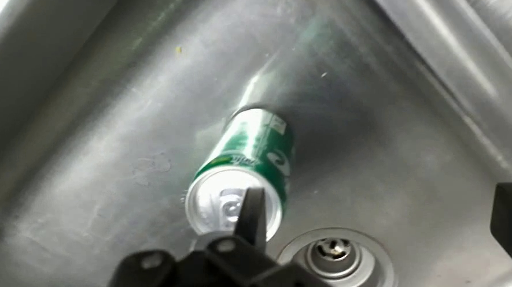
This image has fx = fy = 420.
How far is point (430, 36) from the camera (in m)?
0.175
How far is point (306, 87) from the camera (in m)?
0.314
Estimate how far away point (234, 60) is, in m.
0.307
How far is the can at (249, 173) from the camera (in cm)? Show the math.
Real size ~ 5.1 cm
Edge pixels: (201, 167), (288, 178)
Size in the image = sqrt((288 - 201)**2 + (178 - 167)**2) = 88 px
Depth = focal length * real size / size in the image = 420 * 5.1 / 88 = 24.3 cm
